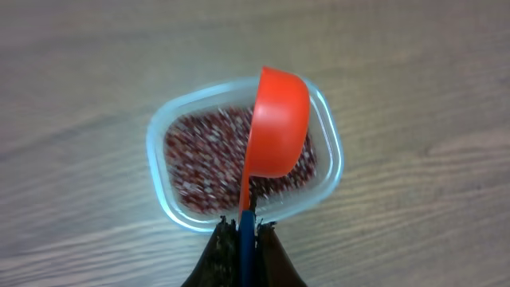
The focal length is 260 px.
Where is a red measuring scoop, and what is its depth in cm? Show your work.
Location: (279, 130)
Endpoints: (248, 140), (301, 150)
Size in pixels = √((301 - 248)² + (150 - 140)²) = 54 px
Real size ≈ 2.9 cm
Depth = focal length × real size / size in pixels = 260 × 2.9 / 54 = 14.0 cm
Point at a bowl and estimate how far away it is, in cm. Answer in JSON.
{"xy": [231, 94], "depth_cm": 22.5}
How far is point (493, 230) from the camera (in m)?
0.30
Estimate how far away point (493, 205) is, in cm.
30.8
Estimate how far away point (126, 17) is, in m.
0.30
